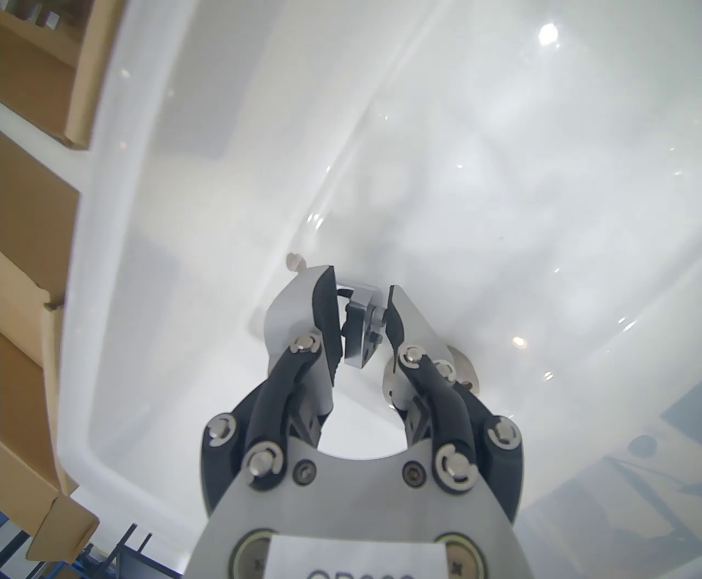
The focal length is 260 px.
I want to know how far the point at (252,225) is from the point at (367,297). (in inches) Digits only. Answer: 2.8
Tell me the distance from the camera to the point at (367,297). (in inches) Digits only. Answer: 5.0
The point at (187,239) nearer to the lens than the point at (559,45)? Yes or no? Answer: No
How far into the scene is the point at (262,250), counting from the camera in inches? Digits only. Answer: 5.6
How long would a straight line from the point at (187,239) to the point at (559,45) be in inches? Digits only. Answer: 7.6
